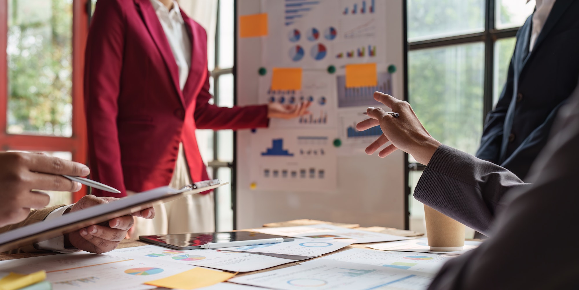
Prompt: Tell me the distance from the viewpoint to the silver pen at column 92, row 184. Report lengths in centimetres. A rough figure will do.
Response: 71 cm

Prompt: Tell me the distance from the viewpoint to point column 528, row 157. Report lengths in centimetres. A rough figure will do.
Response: 114 cm

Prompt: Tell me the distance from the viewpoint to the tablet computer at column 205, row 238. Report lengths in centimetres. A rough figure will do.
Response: 92 cm

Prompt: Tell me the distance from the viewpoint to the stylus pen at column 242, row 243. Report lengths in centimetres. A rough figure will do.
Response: 88 cm

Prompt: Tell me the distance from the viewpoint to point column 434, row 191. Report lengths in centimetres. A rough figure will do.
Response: 77 cm

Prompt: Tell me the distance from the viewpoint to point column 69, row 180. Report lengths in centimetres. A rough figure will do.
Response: 67 cm

